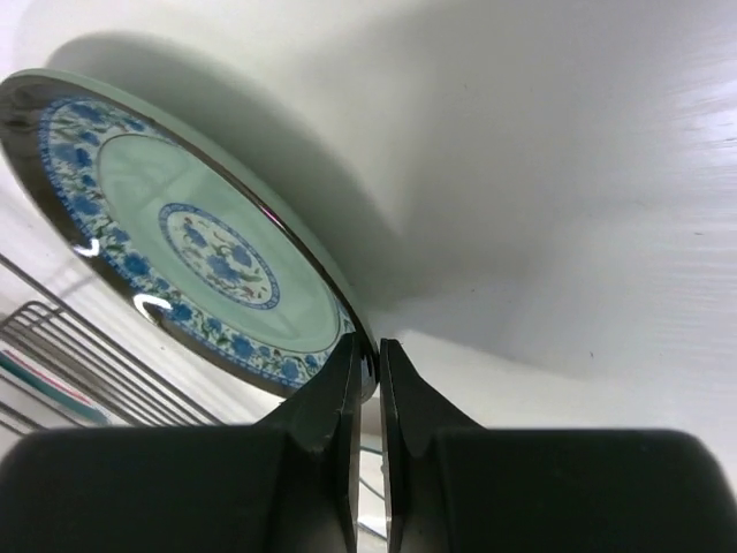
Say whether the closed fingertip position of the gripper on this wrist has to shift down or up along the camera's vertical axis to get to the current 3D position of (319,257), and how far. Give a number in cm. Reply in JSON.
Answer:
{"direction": "up", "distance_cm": 2.8}

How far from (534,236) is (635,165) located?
0.028 m

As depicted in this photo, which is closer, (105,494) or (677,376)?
(105,494)

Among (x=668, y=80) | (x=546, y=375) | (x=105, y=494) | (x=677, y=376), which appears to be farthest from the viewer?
(x=546, y=375)

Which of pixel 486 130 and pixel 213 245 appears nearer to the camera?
pixel 486 130

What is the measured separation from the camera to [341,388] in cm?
9.9

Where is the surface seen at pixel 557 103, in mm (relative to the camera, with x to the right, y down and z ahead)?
(34, -34, 85)

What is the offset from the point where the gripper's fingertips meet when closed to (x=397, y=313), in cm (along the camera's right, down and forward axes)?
(1.0, -1.1, 0.7)

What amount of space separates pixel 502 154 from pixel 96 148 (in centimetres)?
12.6

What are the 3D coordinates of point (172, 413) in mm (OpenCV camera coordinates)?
(-179, 114, 393)

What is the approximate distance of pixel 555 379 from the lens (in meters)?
0.146

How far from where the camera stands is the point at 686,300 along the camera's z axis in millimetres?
104

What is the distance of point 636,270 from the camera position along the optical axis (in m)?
0.104

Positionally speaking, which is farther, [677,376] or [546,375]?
[546,375]

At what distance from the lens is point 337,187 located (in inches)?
4.90

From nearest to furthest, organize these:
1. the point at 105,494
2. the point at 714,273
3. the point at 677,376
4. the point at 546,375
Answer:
the point at 105,494
the point at 714,273
the point at 677,376
the point at 546,375

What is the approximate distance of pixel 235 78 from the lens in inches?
4.42

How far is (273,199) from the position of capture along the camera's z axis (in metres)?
0.120

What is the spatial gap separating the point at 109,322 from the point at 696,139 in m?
0.325

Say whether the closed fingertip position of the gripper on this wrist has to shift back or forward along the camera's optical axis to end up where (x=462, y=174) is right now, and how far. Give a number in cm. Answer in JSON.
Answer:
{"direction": "back", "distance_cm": 4.4}

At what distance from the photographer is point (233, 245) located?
0.160 metres

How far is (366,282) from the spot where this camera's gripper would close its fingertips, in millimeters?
21

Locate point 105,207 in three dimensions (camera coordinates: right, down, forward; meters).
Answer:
(-0.102, -0.028, 0.169)

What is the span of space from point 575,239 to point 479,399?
88mm

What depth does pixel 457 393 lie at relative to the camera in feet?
0.581
